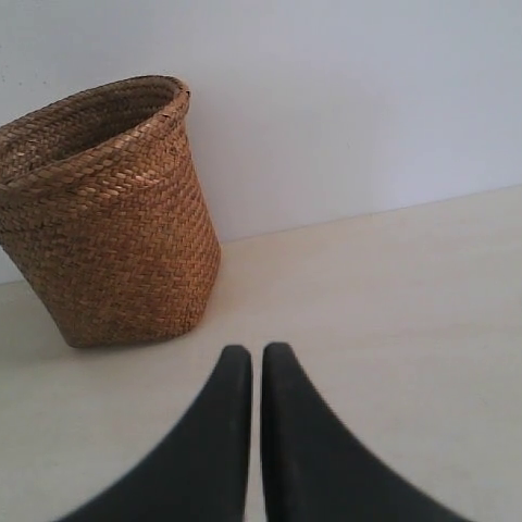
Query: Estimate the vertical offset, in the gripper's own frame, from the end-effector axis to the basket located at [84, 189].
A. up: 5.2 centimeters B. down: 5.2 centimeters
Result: B. down: 5.2 centimeters
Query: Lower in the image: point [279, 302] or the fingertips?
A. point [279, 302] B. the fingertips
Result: B. the fingertips
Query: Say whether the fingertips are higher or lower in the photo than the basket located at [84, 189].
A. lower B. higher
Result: A. lower
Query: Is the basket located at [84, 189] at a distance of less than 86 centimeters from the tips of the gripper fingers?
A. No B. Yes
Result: B. Yes
